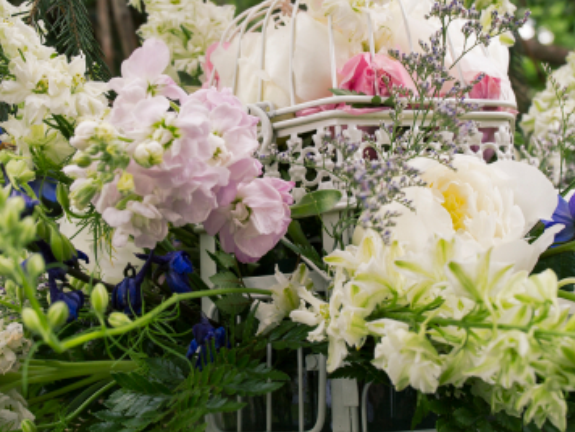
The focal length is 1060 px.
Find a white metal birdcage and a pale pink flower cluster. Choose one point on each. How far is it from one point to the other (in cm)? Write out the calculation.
White metal birdcage: at (301, 127), depth ~ 69.4 cm
Pale pink flower cluster: at (184, 162), depth ~ 57.8 cm
Offset in the image plane ~ 6.6 cm
Depth offset = 69.4 - 57.8 = 11.6 cm
Straight-line distance = sqrt(offset in the image plane**2 + depth offset**2) = sqrt(6.6**2 + 11.6**2) = 13.3 cm
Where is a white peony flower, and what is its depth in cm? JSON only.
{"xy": [477, 211], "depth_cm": 62.3}
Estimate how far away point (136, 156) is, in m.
0.557
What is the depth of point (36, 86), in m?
0.639
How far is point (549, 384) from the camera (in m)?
0.545
